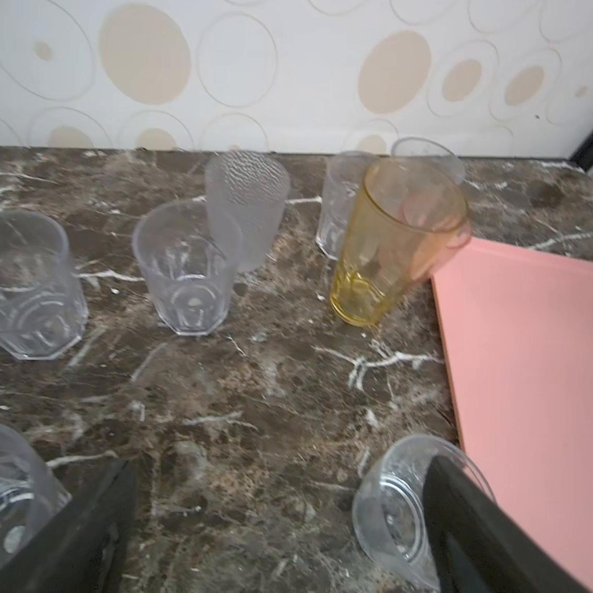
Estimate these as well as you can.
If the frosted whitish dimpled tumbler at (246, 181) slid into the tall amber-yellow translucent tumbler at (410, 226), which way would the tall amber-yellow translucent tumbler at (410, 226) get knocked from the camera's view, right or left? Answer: right
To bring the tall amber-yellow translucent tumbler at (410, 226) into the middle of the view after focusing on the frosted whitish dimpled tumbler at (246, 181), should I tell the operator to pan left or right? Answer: right
